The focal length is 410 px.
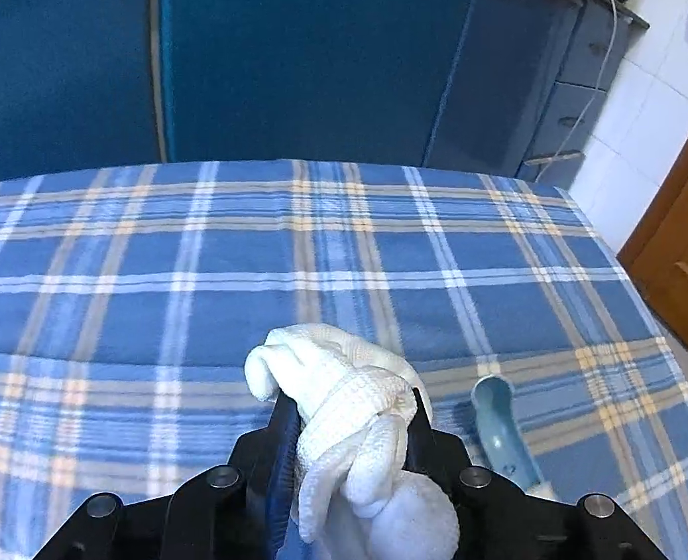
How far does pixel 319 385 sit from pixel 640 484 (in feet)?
0.598

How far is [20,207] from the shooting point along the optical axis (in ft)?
0.760

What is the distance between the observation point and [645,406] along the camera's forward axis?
183 millimetres

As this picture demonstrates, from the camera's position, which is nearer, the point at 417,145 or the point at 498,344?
the point at 498,344

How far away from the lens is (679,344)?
0.980 meters

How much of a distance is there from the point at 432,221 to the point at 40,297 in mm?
250

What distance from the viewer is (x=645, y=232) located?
100.6 centimetres

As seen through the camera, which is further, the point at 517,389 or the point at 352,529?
the point at 517,389

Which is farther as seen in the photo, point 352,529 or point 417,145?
point 417,145

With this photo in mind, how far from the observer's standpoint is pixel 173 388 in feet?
0.541

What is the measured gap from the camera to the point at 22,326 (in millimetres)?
170

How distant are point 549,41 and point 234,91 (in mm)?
667

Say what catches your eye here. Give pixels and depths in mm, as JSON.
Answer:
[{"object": "blue plaid tablecloth", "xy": [111, 304], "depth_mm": 190}, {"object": "white knotted cloth wad", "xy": [356, 437], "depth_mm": 90}]

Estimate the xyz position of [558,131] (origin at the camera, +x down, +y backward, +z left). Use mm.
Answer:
(-410, -952, -579)

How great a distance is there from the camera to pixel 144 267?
210 mm

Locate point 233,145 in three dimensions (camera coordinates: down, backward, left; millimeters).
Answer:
(-176, -503, 145)

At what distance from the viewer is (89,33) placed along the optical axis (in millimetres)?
298

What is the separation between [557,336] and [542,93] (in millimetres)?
817
